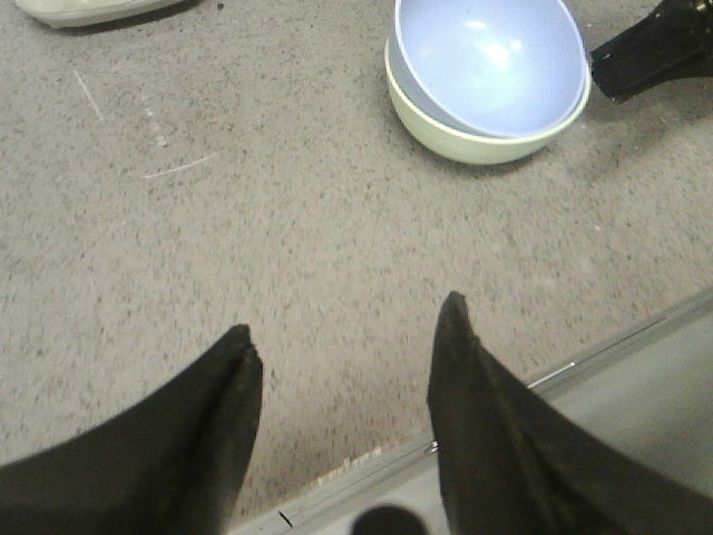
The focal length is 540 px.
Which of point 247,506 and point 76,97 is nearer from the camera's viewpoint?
point 247,506

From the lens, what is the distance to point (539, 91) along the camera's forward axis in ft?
1.24

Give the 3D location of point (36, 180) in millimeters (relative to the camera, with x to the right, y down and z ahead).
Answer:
(-208, -41, 358)

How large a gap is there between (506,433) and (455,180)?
307mm

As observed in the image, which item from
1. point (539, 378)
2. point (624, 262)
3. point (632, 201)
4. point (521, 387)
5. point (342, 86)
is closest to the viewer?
point (521, 387)

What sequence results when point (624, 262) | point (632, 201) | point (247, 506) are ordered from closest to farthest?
point (247, 506), point (624, 262), point (632, 201)

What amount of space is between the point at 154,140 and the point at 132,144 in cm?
1.5

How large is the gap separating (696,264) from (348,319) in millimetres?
230

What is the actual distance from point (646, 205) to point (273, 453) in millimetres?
291

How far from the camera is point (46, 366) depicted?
0.30 m

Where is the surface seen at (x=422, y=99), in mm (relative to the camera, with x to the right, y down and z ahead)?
(39, -85, 327)

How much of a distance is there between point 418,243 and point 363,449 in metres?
0.13

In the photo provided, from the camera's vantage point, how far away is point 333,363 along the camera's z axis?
0.31 m

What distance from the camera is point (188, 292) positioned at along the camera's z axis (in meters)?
0.33

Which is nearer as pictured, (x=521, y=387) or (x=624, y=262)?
(x=521, y=387)

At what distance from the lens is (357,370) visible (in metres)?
0.31

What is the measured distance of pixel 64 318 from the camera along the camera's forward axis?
0.31 meters

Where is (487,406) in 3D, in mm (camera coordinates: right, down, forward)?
(22, 27, 92)

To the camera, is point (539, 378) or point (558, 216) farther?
point (558, 216)

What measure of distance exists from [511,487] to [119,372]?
0.890 ft

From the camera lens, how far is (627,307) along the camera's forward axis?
340 millimetres

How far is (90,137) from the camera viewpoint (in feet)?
1.24

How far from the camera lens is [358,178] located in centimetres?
37.4
